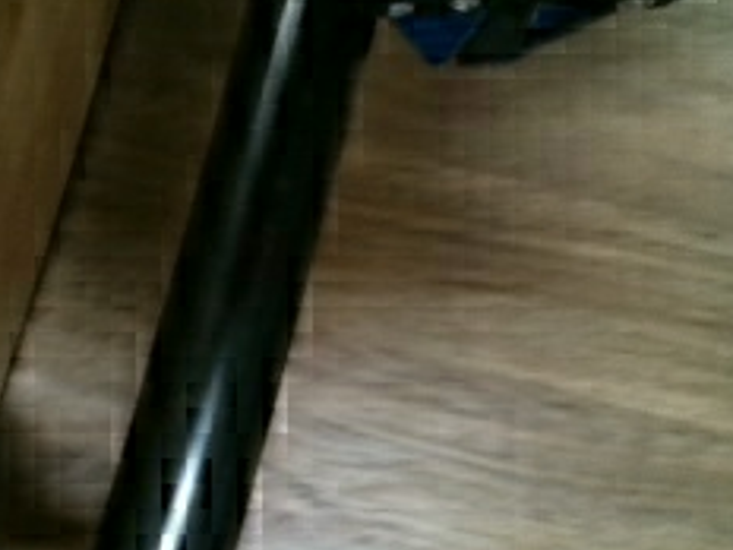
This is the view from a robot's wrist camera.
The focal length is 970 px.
(1) What's the depth to the point at (718, 276)? Tell me briefly.
Solution: From the viewpoint of this photo, the point at (718, 276) is 23.2 centimeters away.
(2) Camera distance of the point at (532, 150)? Tell me briefly.
Solution: The point at (532, 150) is at a depth of 23.3 centimeters.
(3) Estimate how far from the lens the point at (134, 358) is. Tell me briefly.
Solution: The point at (134, 358) is at a depth of 21.7 centimeters.
(4) Checking: how far is the point at (614, 244) from my camera right now? Tell me briefly.
Solution: The distance between the lens and the point at (614, 244) is 23.1 centimeters.
